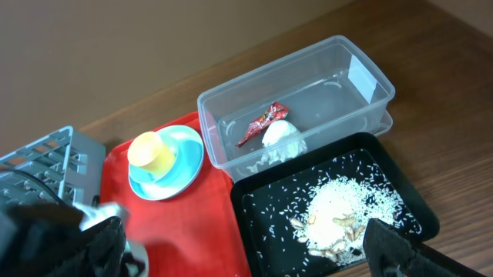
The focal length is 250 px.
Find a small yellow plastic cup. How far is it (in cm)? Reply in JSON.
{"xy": [149, 154], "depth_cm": 47.2}
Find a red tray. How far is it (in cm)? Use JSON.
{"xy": [183, 226], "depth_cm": 47.2}
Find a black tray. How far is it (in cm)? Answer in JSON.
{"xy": [276, 256], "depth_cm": 39.8}
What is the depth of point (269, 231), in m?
0.42
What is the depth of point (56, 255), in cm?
6.4
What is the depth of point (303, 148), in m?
0.44
